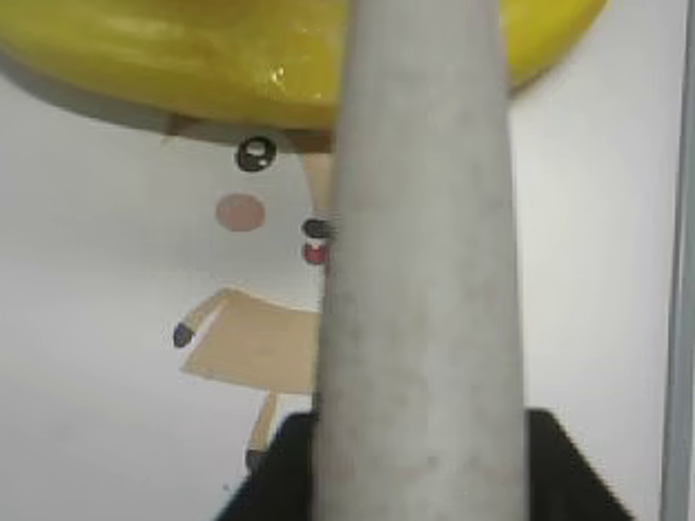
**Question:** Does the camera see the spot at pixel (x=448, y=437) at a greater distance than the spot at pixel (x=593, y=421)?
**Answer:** No

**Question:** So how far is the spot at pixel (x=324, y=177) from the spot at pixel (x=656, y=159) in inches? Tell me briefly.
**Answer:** Roughly 3.7 inches.

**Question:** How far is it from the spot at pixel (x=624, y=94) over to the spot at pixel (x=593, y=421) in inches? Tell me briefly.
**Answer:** Looks like 3.7 inches.

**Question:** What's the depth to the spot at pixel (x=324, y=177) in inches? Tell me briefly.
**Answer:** 11.9 inches or so.

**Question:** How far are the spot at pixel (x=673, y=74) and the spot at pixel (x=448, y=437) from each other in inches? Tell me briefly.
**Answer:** Roughly 9.8 inches.

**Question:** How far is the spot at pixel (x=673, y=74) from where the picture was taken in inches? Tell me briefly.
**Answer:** It's 12.3 inches away.

